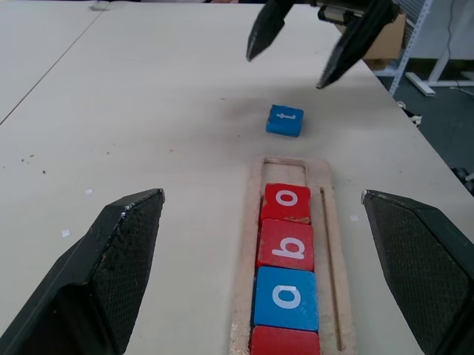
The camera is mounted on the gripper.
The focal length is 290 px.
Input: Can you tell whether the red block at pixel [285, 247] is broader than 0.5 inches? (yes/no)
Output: Yes
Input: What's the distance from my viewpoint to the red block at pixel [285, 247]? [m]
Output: 0.164 meters
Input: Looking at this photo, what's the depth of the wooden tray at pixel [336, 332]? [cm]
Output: 13.7 centimeters
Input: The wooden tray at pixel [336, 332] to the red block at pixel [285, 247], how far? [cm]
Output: 4.8 centimeters
